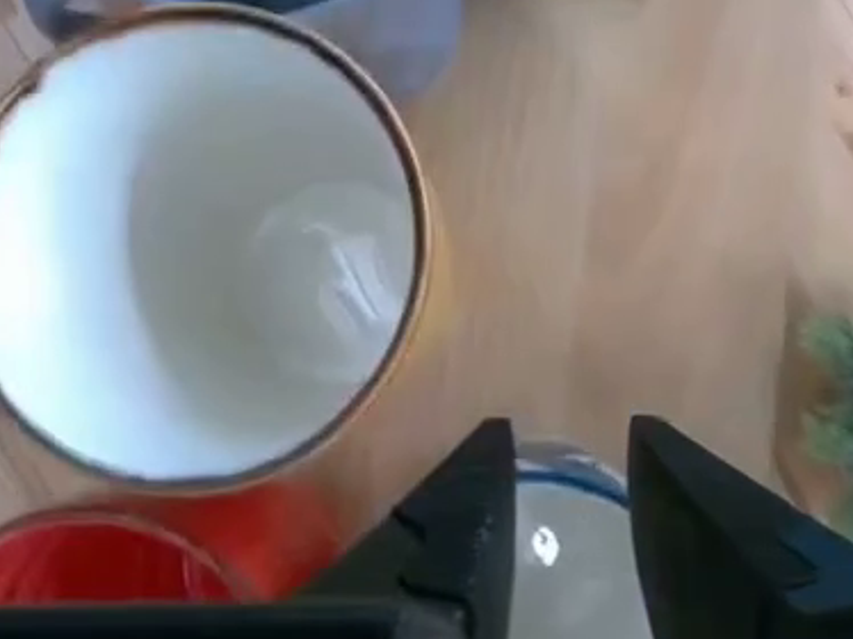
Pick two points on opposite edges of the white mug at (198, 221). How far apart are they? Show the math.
True size ≈ 9.3 cm
Edges: (123, 481), (260, 12)
Apparent size = √((260 - 123)² + (481 - 12)²) = 489 px
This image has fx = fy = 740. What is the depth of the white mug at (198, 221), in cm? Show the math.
Depth = focal length × true size / apparent size = 740 × 9.3 / 489 = 14.1 cm
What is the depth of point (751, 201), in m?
0.25
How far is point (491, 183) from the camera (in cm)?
25.5
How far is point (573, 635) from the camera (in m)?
0.25
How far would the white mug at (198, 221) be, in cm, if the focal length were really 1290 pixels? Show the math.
Depth = focal length × true size / apparent size = 1290 × 9.3 / 489 = 24.5 cm
